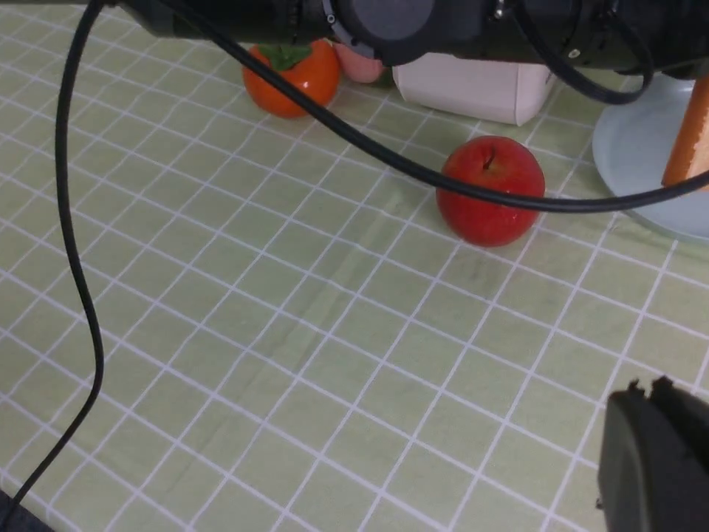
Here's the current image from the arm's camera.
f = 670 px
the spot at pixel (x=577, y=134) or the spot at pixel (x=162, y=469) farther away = spot at pixel (x=577, y=134)
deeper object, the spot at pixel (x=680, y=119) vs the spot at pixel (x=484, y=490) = spot at pixel (x=680, y=119)
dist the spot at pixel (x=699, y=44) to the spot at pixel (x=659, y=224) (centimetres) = 20.9
